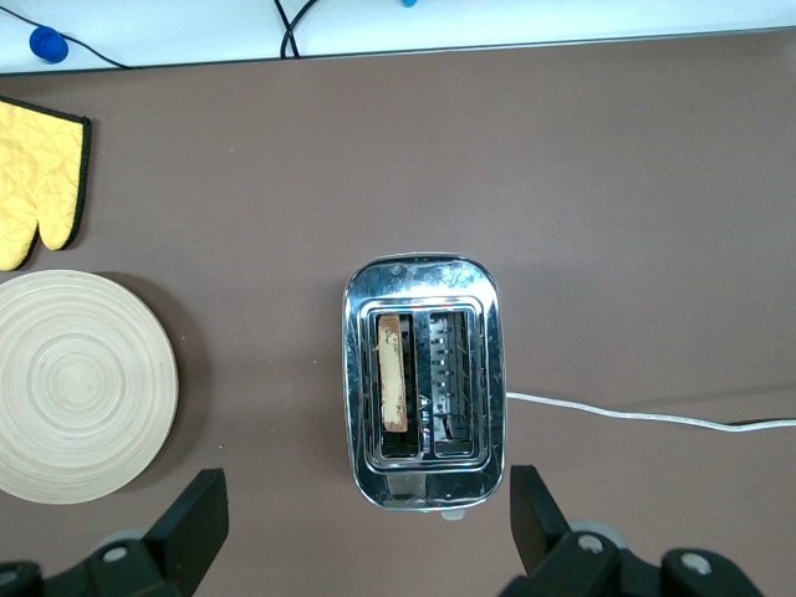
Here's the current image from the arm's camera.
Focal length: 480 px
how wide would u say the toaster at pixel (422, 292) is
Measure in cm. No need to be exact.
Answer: 15
